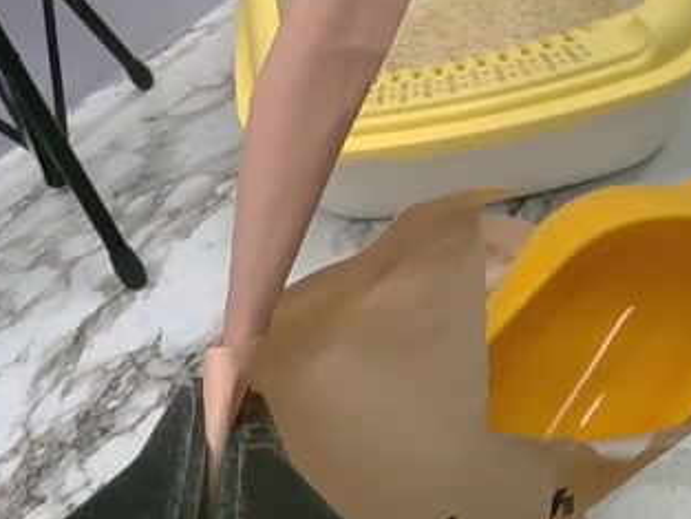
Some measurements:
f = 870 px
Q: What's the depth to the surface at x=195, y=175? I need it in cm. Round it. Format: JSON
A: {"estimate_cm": 63}
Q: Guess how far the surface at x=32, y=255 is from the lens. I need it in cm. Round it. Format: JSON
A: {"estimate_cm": 60}
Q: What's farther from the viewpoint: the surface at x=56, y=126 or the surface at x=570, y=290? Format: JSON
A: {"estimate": "surface at x=56, y=126"}
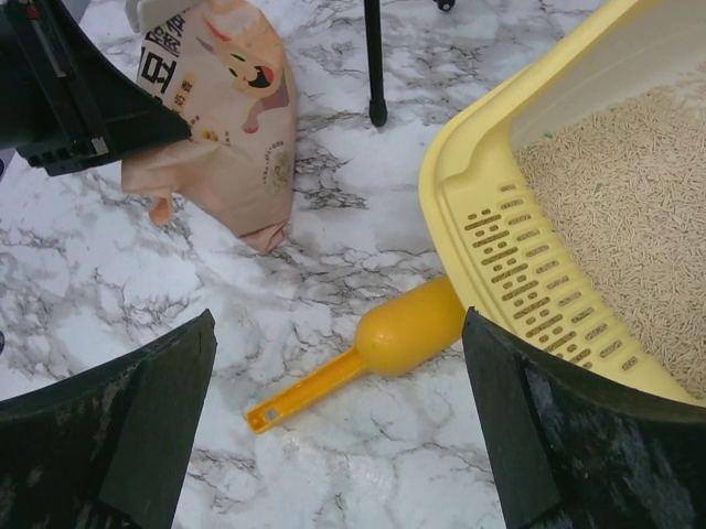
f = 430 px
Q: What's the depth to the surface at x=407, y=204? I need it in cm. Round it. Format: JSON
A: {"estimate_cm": 41}
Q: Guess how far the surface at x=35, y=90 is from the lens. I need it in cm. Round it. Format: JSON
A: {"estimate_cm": 23}
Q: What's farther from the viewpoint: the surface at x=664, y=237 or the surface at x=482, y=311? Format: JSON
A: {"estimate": "surface at x=664, y=237"}
